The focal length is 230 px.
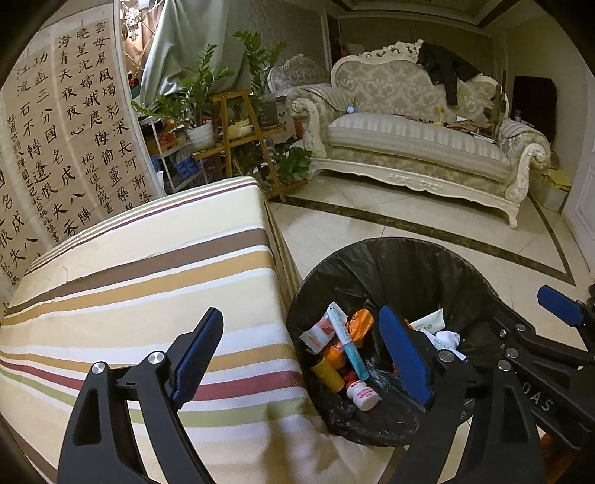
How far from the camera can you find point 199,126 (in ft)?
3.353

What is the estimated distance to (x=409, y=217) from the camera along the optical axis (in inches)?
49.18

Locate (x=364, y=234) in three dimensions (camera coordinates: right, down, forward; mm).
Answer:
(342, -85, 1181)

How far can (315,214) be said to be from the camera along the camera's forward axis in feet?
4.456

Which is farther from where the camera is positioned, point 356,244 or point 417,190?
point 417,190

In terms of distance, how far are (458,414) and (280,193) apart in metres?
1.480

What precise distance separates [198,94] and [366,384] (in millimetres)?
1330

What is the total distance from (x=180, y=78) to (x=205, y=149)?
0.533m

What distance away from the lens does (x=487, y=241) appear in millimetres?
1023

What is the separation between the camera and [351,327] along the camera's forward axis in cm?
27.3

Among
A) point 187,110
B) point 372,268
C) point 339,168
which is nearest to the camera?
point 372,268

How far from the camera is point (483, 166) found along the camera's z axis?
3.160ft

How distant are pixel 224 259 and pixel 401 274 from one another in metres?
0.251

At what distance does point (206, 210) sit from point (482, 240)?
1411 millimetres

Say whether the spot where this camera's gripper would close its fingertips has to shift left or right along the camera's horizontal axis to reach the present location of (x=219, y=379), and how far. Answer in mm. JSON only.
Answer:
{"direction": "left", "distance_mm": 55}

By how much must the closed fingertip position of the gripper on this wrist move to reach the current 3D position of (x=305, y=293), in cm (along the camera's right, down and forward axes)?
(0.6, 1.7, 14.6)

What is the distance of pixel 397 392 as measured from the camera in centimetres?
19.7

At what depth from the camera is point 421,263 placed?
309 mm

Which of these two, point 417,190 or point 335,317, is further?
point 417,190

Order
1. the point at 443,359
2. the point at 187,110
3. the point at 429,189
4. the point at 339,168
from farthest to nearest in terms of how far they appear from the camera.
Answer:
1. the point at 339,168
2. the point at 429,189
3. the point at 187,110
4. the point at 443,359

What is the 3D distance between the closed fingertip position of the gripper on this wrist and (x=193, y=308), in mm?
106

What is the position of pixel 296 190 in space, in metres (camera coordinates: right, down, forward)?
(-0.026, -0.421, 1.581)

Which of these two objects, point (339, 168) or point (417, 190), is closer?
point (417, 190)

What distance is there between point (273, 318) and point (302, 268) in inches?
35.01

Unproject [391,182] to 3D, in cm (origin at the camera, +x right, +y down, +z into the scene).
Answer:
(61.3, -45.8, 140.5)

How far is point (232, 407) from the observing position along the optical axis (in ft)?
0.380

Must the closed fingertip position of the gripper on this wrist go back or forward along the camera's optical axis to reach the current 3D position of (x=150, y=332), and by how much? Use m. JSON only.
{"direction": "forward", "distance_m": 0.030}
